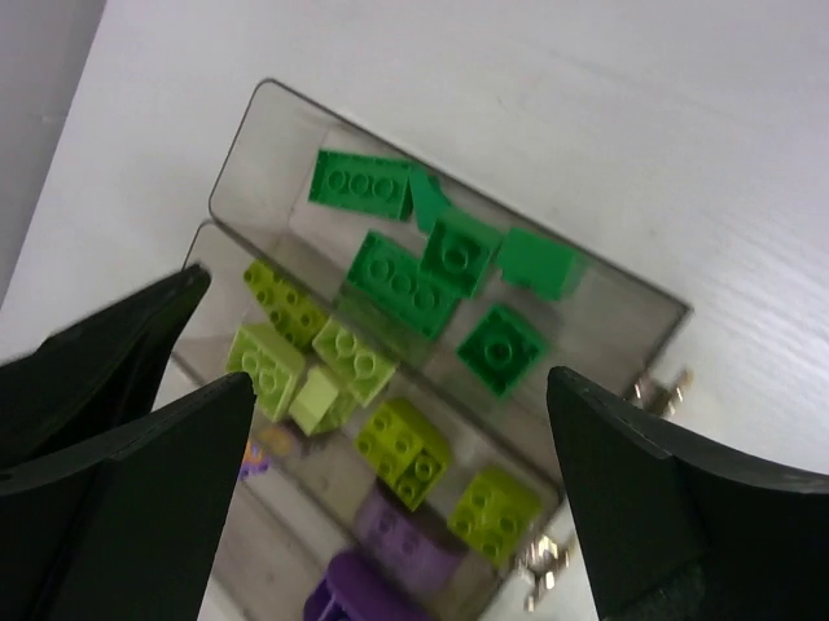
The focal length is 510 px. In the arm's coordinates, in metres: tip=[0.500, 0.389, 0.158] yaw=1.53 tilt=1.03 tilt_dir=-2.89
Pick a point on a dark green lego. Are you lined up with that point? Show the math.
Dark green lego: pixel (505, 346)
Going straight down, the gripper lands at: (500, 372)
Offset right in the picture ≈ 0.003 m
Offset up in the picture ≈ 0.012 m
Picture right, in the arm's axes = (cos(yaw), sin(yaw)) = (cos(1.53), sin(1.53)) = (0.041, 0.999)
Picture up, in the arm's axes = (-sin(yaw), cos(yaw)) = (-0.999, 0.041)
Move = offset right · picture right + offset up · picture up = 0.003 · (0.041, 0.999) + 0.012 · (-0.999, 0.041) = (-0.012, 0.003) m
New position = tip + move = (0.500, 0.389) + (-0.012, 0.003) = (0.488, 0.392) m
Length of the move = √((-0.012)² + 0.003²) = 0.012 m
Lined up (within 0.02 m)? 0.012 < 0.02, so yes
